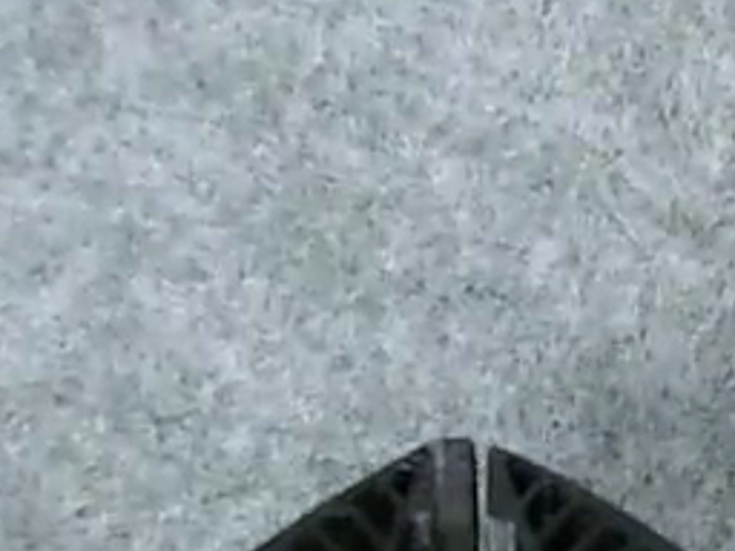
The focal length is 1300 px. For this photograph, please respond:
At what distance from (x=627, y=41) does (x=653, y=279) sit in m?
0.034

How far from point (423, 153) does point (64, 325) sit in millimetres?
51

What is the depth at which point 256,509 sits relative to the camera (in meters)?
0.172

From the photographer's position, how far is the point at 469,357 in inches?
6.90

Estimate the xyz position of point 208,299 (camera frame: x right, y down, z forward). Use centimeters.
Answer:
(-2.1, 0.3, 17.4)

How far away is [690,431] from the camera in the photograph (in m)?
0.176

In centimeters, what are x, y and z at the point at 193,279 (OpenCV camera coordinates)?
(-2.2, 0.1, 17.5)

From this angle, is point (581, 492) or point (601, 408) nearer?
point (581, 492)

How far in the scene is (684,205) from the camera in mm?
179

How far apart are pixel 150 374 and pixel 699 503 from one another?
75 millimetres

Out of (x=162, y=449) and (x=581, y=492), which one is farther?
(x=162, y=449)

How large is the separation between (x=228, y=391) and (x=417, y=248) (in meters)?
0.031

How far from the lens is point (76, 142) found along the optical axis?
0.575ft

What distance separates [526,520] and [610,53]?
0.083 m

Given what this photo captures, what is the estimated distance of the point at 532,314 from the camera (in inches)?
6.94

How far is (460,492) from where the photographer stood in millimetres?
128

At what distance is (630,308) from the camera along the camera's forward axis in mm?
177

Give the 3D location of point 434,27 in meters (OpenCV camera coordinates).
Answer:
(0.009, -0.034, 0.180)

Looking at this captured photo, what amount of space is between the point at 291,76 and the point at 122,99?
2.2cm

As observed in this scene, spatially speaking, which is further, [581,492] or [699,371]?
[699,371]

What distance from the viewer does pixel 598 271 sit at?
0.177 m
